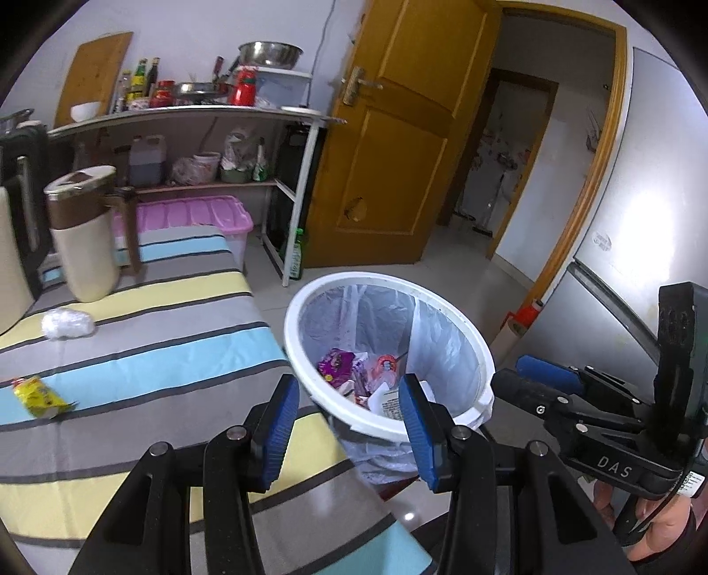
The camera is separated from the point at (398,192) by 1.30m.
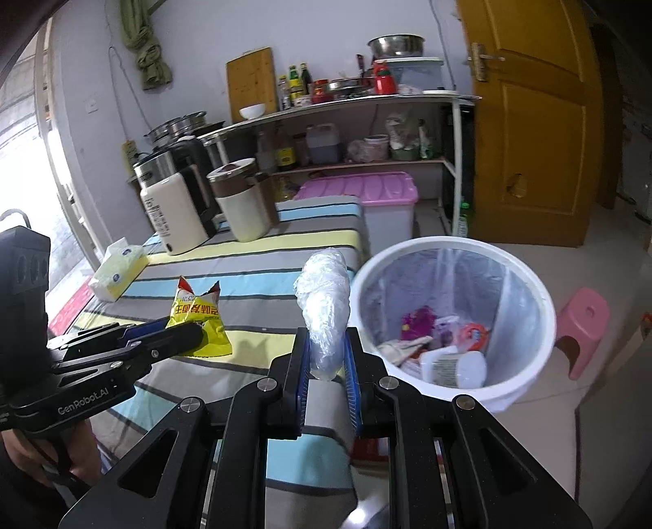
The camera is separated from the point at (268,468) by 0.15m.
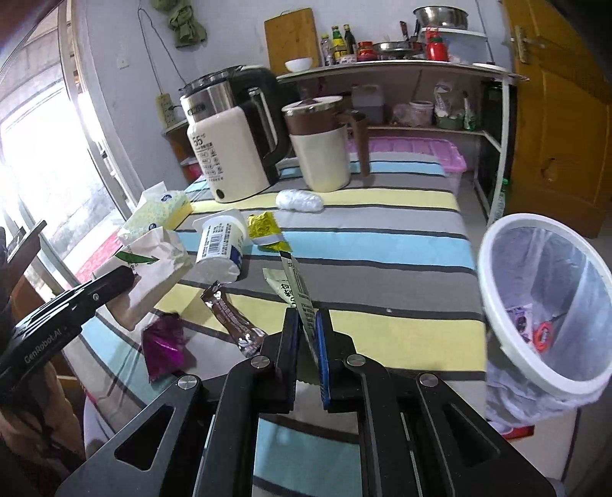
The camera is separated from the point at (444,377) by 0.13m.
